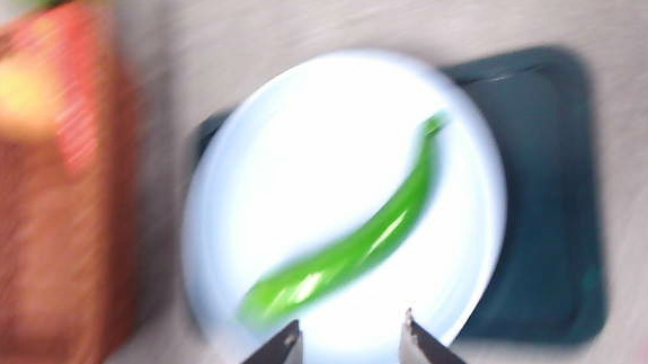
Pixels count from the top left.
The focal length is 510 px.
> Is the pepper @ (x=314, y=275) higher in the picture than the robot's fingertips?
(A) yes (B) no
A
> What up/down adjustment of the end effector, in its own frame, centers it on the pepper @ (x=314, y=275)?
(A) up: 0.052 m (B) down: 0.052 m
B
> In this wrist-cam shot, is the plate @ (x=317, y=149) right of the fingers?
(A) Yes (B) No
B
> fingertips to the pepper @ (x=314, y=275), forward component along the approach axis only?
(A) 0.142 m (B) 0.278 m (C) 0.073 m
A
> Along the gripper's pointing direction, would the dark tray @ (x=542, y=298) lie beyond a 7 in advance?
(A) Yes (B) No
B
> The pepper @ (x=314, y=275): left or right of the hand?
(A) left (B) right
A
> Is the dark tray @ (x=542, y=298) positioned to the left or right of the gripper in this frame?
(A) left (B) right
B
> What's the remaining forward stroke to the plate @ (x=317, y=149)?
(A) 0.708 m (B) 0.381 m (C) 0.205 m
C
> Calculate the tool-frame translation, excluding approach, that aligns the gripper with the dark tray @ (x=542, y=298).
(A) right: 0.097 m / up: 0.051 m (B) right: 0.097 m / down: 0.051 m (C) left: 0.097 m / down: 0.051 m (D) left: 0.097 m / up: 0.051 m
B
